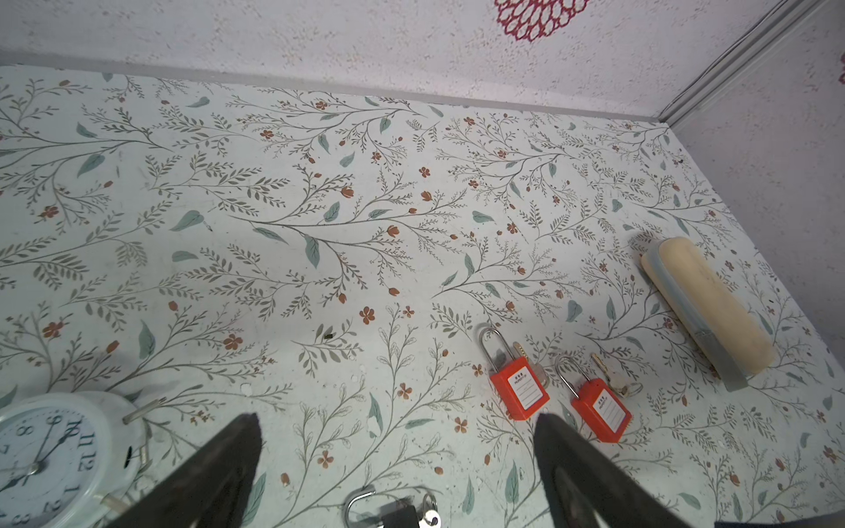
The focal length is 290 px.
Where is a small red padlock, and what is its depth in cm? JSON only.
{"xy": [517, 386], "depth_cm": 29.6}
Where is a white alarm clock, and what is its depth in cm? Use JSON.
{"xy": [71, 442], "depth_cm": 19.3}
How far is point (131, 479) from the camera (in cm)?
21.7
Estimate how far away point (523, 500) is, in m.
0.272
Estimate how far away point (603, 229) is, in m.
0.454
